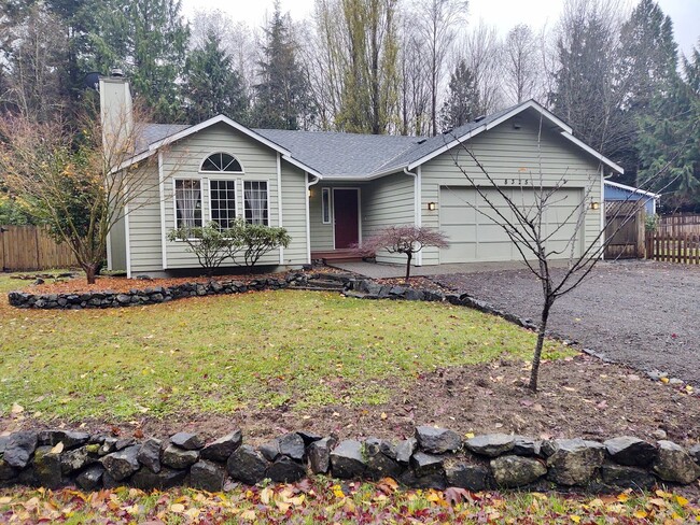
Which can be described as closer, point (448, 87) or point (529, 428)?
point (529, 428)

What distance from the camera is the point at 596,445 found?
9.96 feet

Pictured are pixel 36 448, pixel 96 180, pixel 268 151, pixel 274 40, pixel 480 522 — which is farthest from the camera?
pixel 274 40

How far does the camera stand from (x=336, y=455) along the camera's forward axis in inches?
120

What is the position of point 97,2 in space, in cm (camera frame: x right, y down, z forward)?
(-1362, -1403, 2536)

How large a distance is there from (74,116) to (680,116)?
107 feet

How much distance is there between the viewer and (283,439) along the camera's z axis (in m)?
3.17

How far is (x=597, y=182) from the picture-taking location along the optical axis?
547 inches

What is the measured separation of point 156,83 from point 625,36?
26.4 metres

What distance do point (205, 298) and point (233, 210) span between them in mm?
3067

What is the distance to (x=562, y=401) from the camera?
3891 mm

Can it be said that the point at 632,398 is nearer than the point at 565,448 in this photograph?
No

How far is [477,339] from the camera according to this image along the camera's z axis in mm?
5824

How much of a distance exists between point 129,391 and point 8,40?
2627cm

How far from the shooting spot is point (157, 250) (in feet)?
37.9

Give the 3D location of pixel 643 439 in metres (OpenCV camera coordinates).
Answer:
(2.05, 1.24, 3.28)

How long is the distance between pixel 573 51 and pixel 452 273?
911 inches

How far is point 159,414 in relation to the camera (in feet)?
12.3

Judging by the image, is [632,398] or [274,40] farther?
[274,40]

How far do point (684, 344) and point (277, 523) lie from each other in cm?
521

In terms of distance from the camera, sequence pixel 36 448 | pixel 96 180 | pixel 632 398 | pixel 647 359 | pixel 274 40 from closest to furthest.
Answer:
pixel 36 448, pixel 632 398, pixel 647 359, pixel 96 180, pixel 274 40

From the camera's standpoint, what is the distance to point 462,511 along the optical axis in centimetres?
276

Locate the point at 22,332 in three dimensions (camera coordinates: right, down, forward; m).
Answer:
(-4.58, 0.99, 6.57)
